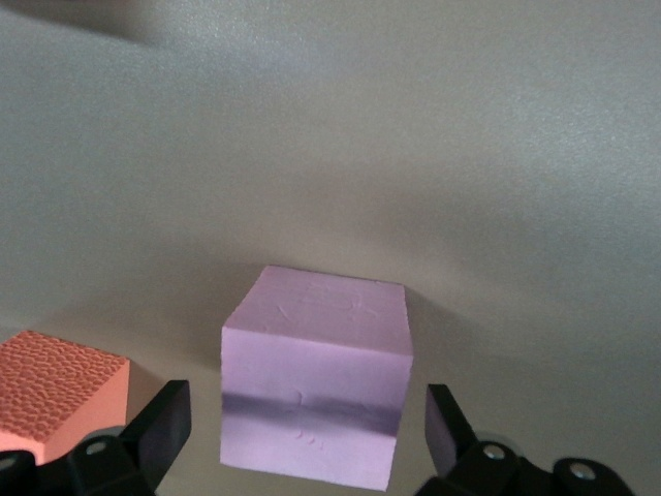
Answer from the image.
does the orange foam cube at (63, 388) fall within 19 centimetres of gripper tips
yep
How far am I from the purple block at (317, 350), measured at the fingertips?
0.046 metres in a straight line.
